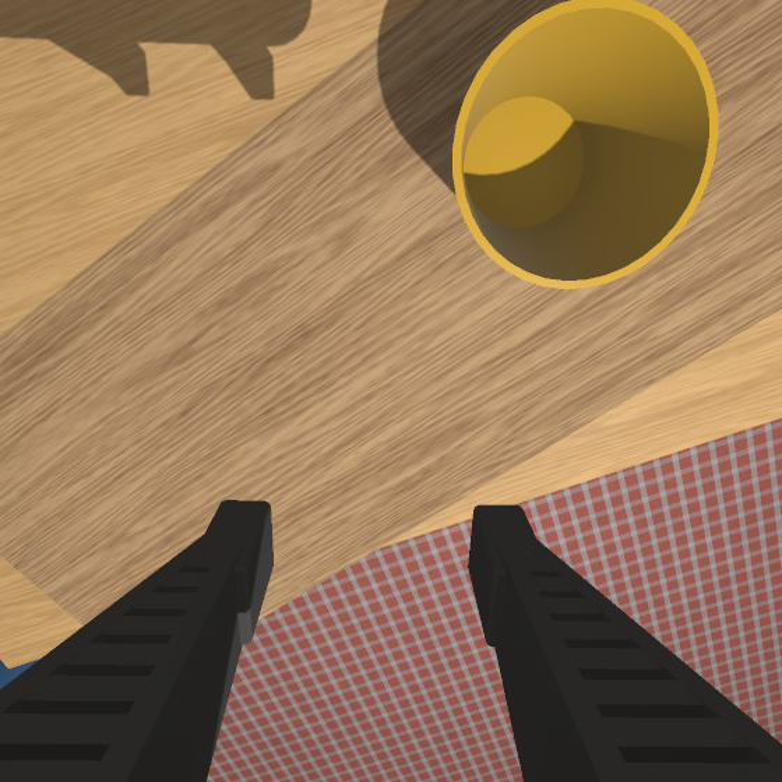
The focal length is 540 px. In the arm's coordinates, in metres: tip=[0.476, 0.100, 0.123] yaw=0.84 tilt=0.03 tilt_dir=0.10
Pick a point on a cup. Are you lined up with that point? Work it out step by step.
Cup: pixel (585, 143)
Where the gripper would land: (370, 307)
Gap right in the picture ≈ 0.096 m
Gap up in the picture ≈ 0.080 m
Picture right, in the arm's axes = (cos(yaw), sin(yaw)) = (cos(0.84), sin(0.84)) = (0.667, 0.745)
Picture up, in the arm's axes = (-sin(yaw), cos(yaw)) = (-0.745, 0.667)
Move = gap right × picture right + gap up × picture up = 0.096 × (0.667, 0.745) + 0.080 × (-0.745, 0.667) = (0.004, 0.125) m
Target = tip + move = (0.476, 0.100) + (0.004, 0.125) = (0.480, 0.225) m
Distance to move = √(0.004² + 0.125²) = 0.125 m
Lined up (within 0.02 m)? 0.125 ≥ 0.02, so no
